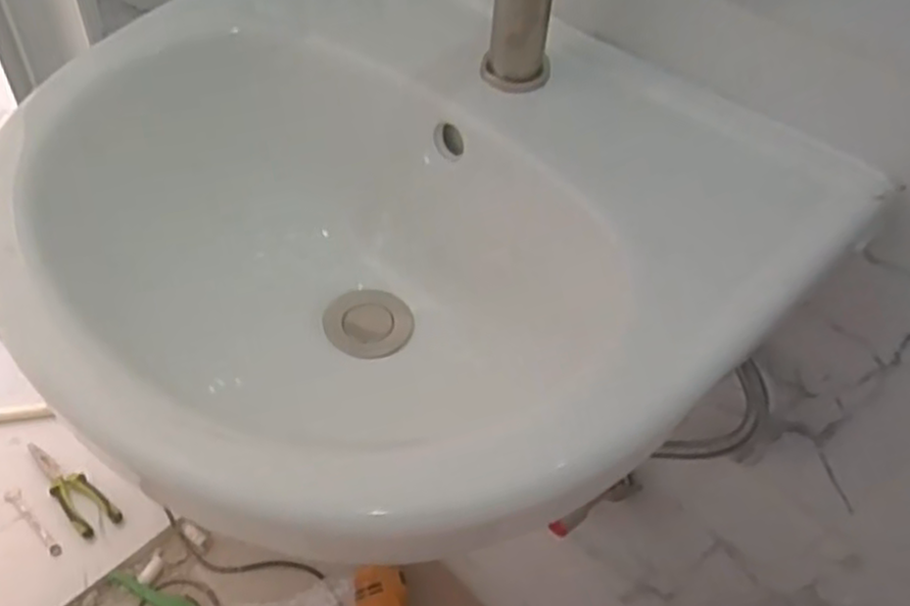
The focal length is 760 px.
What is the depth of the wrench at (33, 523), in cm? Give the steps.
Opposite edges: (9, 491), (57, 557)
Real size across the view ≈ 11.9 cm
Size in pixels = √((57 - 9)² + (557 - 491)²) = 82 px
Depth = focal length × real size / size in pixels = 760 × 11.9 / 82 = 110.3 cm
